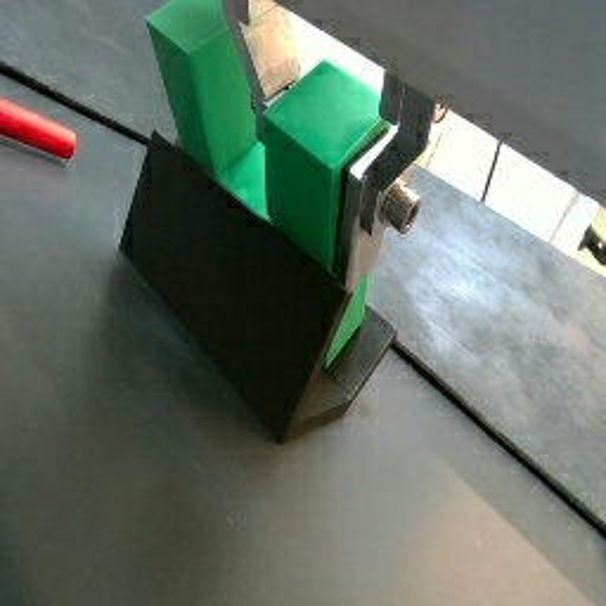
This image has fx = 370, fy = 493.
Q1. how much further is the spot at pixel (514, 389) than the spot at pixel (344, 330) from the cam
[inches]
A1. 5.3 in.

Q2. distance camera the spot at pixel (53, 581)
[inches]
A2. 2.6 in.

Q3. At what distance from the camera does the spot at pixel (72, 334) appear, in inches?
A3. 4.7 in.

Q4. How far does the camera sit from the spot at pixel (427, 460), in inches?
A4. 7.7 in.

